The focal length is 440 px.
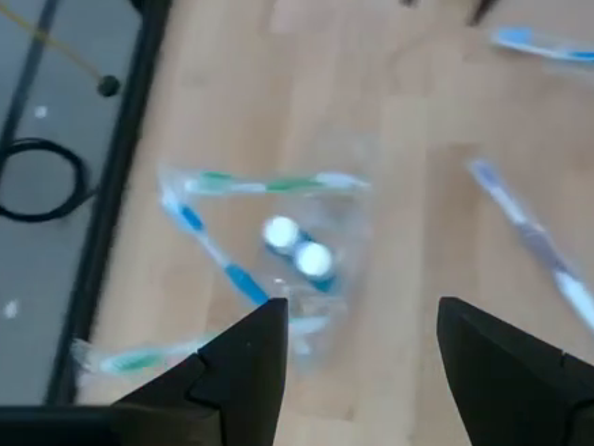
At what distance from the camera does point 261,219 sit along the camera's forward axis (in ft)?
1.365

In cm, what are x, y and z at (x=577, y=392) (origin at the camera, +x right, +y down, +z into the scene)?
(3.9, 2.4, 5.9)

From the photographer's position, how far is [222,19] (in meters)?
0.497

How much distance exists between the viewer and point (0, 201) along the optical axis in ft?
4.866

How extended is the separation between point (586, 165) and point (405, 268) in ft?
0.588

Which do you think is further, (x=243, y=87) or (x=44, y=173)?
(x=44, y=173)

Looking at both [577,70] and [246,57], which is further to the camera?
[246,57]

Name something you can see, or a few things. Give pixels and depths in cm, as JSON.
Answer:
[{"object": "station", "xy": [288, 252], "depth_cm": 30.8}]

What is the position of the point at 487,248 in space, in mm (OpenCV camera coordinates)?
(161, 21, 363)

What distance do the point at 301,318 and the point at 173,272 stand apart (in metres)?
0.131

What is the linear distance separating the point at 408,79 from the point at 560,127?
5.70 inches

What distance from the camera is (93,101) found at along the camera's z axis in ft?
5.147

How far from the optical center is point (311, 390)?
36.0 cm

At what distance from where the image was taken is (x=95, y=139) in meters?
1.516

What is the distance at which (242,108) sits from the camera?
457mm

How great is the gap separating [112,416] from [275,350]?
0.177 feet

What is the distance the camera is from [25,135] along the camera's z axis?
1.593 meters

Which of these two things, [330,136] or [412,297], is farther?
[330,136]
